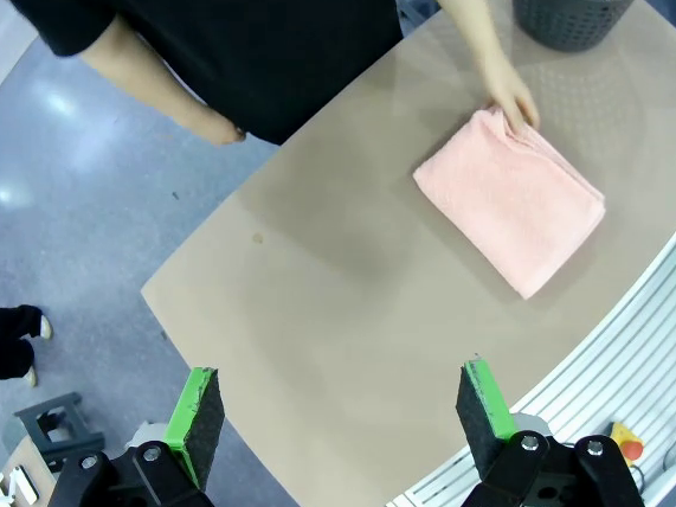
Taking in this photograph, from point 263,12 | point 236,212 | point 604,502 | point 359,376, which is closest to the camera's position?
point 604,502

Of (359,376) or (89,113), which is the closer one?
(359,376)

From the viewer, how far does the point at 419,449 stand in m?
0.646

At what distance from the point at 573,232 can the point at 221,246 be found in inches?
23.43

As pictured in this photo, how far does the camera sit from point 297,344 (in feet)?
2.337

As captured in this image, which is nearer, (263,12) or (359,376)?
(263,12)

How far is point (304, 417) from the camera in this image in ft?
2.277

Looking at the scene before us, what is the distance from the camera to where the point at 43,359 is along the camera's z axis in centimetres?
191.5

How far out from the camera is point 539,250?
59.4 centimetres

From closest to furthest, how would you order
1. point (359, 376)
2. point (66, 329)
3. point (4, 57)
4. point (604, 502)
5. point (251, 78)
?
point (604, 502) → point (251, 78) → point (359, 376) → point (66, 329) → point (4, 57)

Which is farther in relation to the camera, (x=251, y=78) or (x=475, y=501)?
(x=251, y=78)

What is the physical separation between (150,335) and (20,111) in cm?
190.7

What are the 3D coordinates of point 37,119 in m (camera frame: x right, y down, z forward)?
(-1.903, -0.851, 2.157)

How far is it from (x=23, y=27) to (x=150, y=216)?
218.7 centimetres

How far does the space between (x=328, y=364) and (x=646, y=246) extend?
58.3cm

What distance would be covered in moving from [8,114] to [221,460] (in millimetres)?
2651

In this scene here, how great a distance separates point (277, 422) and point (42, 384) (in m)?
1.996

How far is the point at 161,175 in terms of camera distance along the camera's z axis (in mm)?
1848

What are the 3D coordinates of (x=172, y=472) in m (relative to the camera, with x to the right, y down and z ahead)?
(-0.039, 0.051, 0.087)

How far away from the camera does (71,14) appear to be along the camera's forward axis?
39.8 cm

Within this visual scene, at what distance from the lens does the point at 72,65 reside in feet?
7.051

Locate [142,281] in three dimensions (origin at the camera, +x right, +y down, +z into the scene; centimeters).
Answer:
(-88.2, 12.5, 180.4)

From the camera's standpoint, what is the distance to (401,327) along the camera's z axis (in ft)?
2.226
